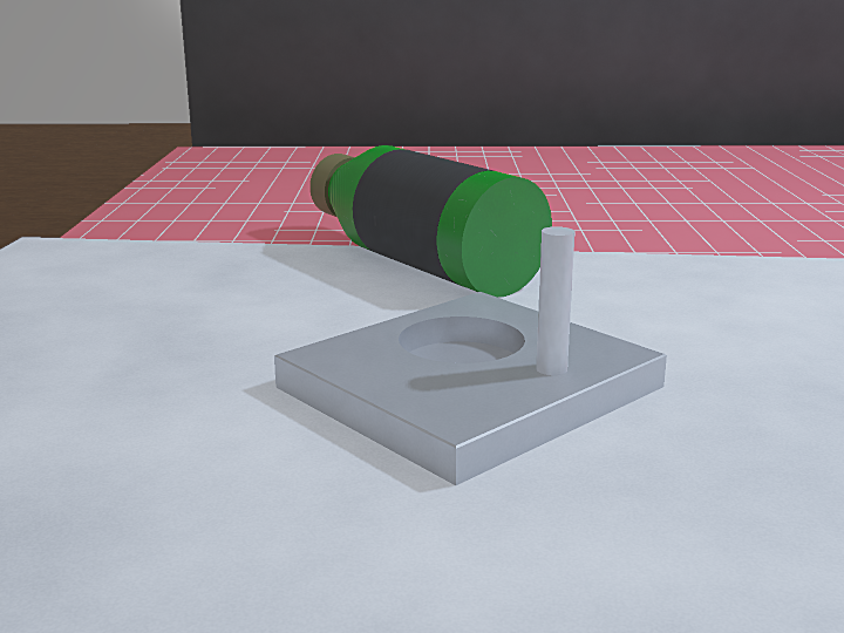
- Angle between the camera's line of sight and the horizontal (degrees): 20
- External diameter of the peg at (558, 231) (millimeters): 9
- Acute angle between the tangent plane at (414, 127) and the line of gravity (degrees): 0
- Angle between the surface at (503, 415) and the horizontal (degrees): 0
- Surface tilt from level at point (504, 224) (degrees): 90
